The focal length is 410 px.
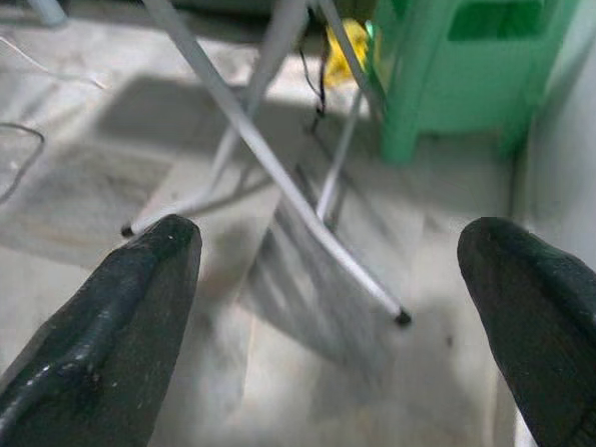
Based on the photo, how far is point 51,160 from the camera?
1012 mm

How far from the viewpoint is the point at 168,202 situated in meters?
0.922

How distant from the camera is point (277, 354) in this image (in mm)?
741

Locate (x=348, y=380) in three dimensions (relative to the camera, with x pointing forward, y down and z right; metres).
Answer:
(0.710, 0.272, 0.086)

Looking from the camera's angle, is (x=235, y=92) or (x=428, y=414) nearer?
(x=428, y=414)

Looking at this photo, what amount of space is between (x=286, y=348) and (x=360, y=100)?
0.582 meters

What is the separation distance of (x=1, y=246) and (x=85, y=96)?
0.497 meters

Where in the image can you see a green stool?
(464, 56)

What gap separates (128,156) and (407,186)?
68.2cm

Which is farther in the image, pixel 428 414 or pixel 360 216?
pixel 360 216

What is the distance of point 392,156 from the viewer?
939 millimetres

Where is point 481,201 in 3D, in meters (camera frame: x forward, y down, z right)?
(0.881, -0.049, 0.402)

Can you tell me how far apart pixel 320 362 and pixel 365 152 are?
0.507 meters

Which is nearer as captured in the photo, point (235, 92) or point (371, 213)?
point (371, 213)

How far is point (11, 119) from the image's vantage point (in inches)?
43.51

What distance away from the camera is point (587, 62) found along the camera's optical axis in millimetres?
692

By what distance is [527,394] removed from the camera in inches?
3.02

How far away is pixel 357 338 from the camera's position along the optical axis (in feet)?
2.455
